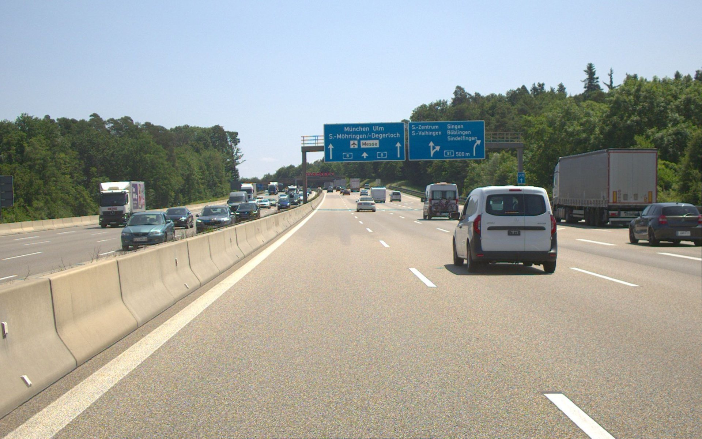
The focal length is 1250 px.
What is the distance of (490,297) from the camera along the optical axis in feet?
63.2

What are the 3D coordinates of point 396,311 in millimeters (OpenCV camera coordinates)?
(653, 1310, 17072)

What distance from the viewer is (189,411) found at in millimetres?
9065

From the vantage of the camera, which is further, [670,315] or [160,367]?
[670,315]

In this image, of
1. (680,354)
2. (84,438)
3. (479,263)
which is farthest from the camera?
(479,263)

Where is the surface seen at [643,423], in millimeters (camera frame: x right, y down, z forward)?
(2028, 1421, 8621)

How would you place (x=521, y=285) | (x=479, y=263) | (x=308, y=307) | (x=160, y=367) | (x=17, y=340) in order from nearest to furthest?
(x=17, y=340) → (x=160, y=367) → (x=308, y=307) → (x=521, y=285) → (x=479, y=263)

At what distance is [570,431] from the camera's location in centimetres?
831

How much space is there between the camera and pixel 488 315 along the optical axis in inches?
646

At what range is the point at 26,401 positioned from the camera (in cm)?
905

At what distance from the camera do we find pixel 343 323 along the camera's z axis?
50.7 feet

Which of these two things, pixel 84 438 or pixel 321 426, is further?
pixel 321 426

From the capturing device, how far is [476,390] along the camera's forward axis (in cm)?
1012

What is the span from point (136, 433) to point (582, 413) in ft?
10.4

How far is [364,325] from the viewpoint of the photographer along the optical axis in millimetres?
15145

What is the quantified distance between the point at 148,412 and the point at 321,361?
10.3 ft

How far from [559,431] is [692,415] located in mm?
1250

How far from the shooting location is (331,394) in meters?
9.83

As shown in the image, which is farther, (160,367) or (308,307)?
(308,307)

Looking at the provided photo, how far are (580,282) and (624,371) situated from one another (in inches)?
469

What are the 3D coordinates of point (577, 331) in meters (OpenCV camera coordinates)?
(2.67, 1.35, 14.62)

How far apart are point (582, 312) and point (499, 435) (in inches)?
355

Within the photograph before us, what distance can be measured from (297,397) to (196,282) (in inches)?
424
